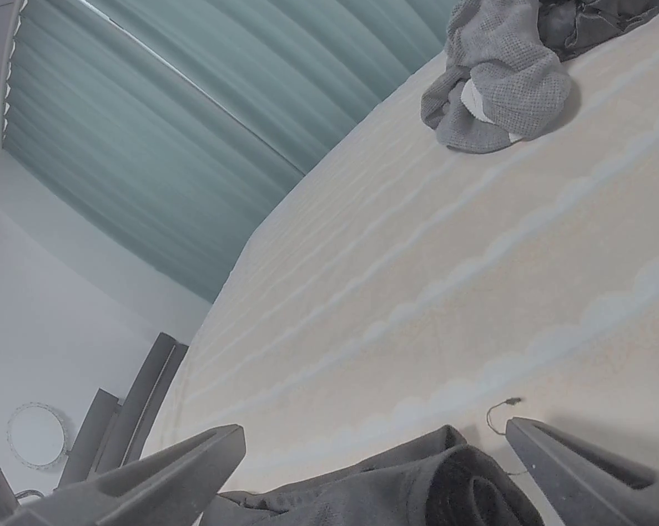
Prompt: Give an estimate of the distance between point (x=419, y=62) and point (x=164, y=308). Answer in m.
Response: 2.51 m

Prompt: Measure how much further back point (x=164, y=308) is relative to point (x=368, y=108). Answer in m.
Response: 0.96 m

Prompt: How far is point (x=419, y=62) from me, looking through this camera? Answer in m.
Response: 1.15 m

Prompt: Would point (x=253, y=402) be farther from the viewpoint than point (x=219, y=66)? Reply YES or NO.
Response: NO

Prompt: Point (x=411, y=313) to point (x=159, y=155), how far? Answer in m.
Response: 2.02 m

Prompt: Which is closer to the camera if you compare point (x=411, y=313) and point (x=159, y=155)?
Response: point (x=411, y=313)

